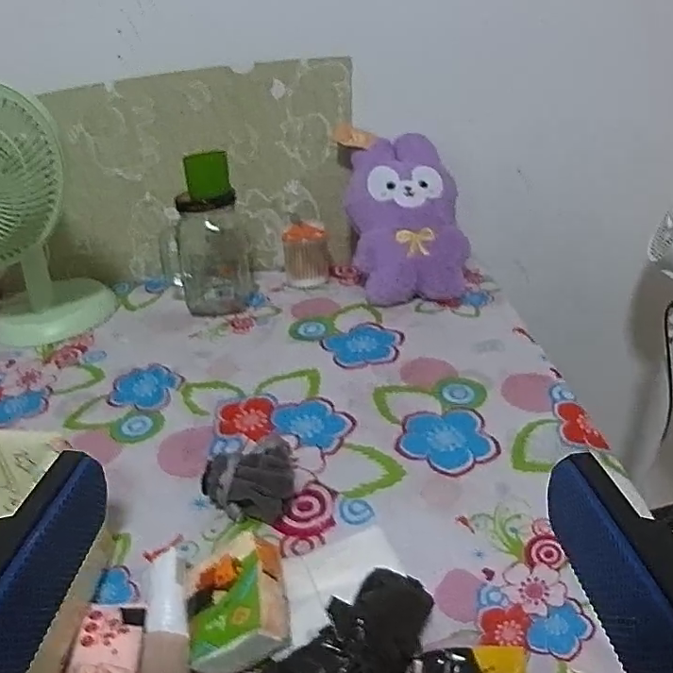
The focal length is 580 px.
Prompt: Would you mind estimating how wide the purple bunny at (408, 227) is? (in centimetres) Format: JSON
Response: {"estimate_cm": 12.8}

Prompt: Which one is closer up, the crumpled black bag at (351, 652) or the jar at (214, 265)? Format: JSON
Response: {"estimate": "crumpled black bag"}

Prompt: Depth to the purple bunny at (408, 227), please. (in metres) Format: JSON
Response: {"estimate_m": 0.670}

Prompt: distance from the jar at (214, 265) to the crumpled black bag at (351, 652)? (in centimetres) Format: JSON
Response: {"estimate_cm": 50.7}

